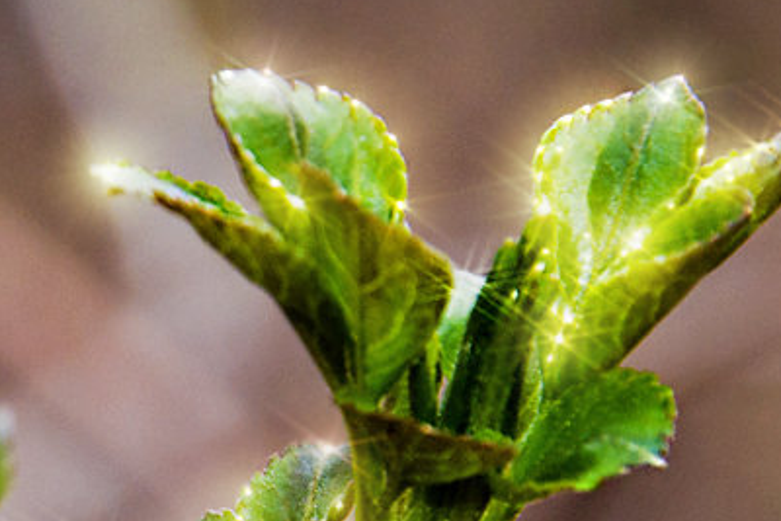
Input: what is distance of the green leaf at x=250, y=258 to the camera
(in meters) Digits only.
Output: 0.11
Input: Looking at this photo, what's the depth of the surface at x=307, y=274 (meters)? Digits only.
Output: 0.11
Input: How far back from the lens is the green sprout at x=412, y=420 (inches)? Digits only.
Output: 4
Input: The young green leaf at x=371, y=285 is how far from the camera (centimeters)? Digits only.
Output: 10
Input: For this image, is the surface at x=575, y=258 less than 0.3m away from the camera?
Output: Yes
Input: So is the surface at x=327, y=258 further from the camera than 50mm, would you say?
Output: Yes
